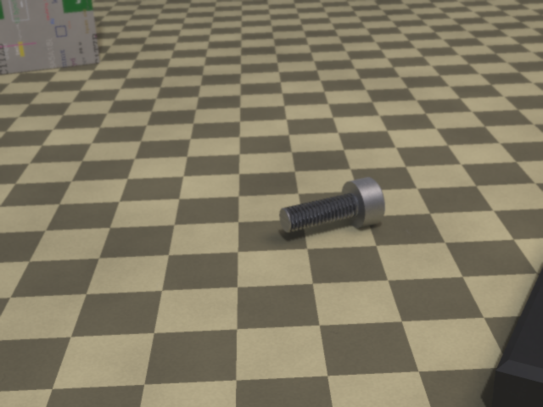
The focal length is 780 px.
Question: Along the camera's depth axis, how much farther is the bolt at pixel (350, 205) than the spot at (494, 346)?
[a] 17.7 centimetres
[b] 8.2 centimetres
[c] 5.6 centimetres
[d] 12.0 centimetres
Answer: [c] 5.6 centimetres

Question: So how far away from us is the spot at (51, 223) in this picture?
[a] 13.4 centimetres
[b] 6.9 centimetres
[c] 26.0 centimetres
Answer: [c] 26.0 centimetres

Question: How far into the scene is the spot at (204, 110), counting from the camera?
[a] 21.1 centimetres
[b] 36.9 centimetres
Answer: [b] 36.9 centimetres

